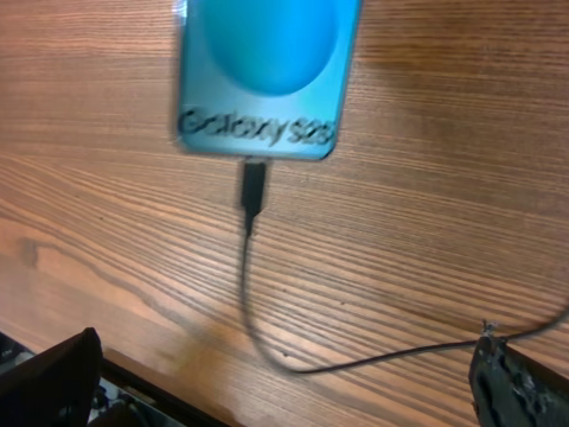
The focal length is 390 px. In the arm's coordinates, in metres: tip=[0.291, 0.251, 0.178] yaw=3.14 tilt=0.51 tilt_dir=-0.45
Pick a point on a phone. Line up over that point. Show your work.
Phone: pixel (268, 48)
Where the gripper would land: (414, 212)
Gap right in the image ≈ -0.036 m
Gap up in the image ≈ 0.084 m
Image right, in the arm's axes = (cos(yaw), sin(yaw)) = (cos(3.14), sin(3.14)) = (-1.000, 0.002)
Image up, in the arm's axes = (-sin(yaw), cos(yaw)) = (-0.002, -1.000)
Move = gap right * image right + gap up * image up = -0.036 * (-1.000, 0.002) + 0.084 * (-0.002, -1.000) = (0.036, -0.084) m
New position = tip + move = (0.291, 0.251) + (0.036, -0.084) = (0.327, 0.167) m
Distance to move = sqrt(0.036^2 + (-0.084)^2) = 0.091 m
Lined up already (within 0.02 m)? 0.091 >= 0.02, so no
